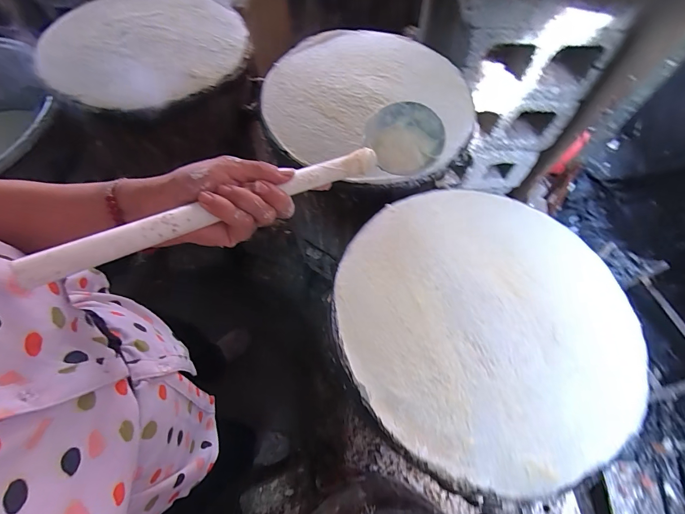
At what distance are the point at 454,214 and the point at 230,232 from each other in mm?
339

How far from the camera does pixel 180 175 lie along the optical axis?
0.27 meters

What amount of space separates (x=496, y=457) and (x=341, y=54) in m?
0.71

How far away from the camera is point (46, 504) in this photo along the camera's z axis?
196mm

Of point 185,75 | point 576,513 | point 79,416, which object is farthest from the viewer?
point 576,513

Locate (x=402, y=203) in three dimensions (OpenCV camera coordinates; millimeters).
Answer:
(92, -82, 515)

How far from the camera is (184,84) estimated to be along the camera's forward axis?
602mm

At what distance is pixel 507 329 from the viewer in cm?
41.0

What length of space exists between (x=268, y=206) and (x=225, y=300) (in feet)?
3.18

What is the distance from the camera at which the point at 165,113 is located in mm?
593

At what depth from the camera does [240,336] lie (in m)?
1.17

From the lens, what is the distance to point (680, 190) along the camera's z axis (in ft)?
4.11

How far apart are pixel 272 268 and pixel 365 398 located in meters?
0.81

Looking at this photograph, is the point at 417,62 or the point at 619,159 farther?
the point at 619,159

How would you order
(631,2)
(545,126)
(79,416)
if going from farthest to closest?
(545,126) → (631,2) → (79,416)

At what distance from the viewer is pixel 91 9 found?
2.191 feet

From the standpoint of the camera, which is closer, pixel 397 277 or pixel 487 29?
pixel 397 277

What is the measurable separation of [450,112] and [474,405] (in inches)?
18.59

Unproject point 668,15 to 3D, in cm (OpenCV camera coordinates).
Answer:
(69.2, -51.4, 70.8)

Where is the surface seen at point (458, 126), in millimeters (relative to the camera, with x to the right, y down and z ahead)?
(199, -225, 574)

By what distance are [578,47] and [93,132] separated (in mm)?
1164

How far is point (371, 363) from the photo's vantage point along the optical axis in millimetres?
397
